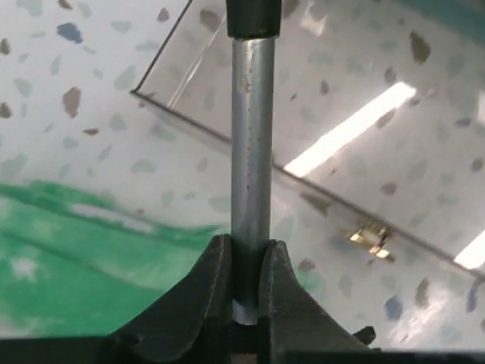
i need the depth for the black-handled hammer at (251, 121)
Use cm. Round it. Number only. 13
i need the depth for the surface at (427, 153)
Use cm. Round it. Number only. 32
i need the depth for the surface at (211, 263)
Use cm. Round it. Number only. 12
